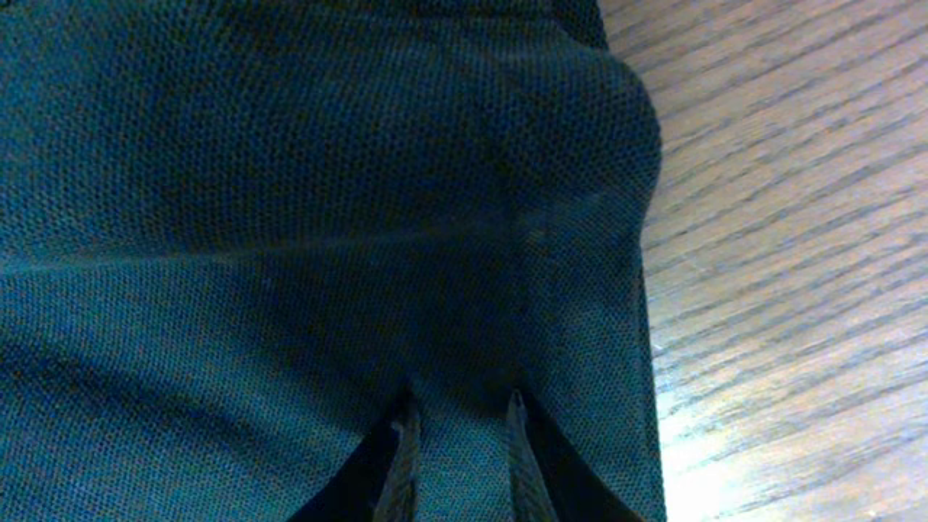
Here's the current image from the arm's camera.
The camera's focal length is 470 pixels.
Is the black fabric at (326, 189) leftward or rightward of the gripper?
left

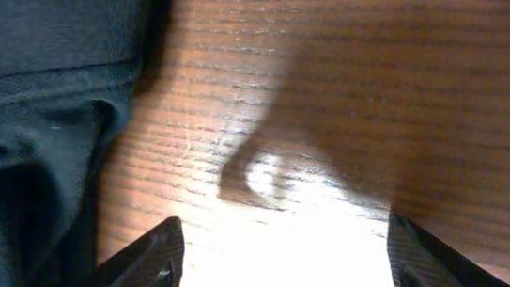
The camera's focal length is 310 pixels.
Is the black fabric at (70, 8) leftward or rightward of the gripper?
left

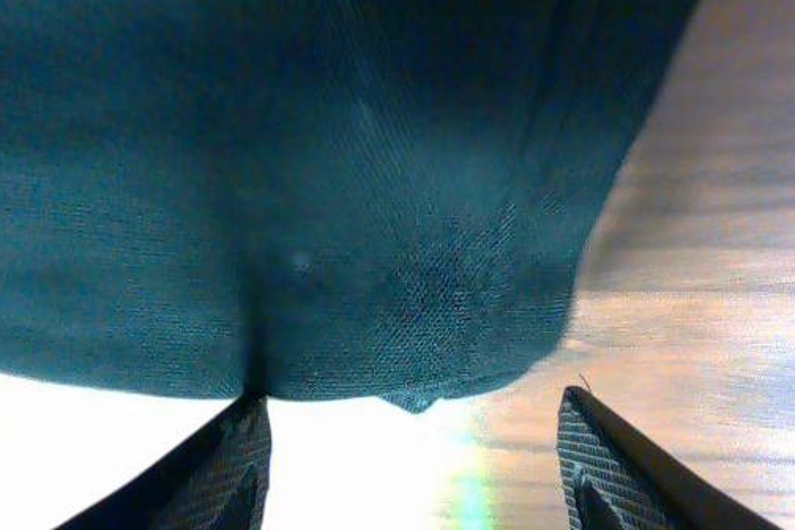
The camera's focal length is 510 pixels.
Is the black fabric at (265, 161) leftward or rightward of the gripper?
left

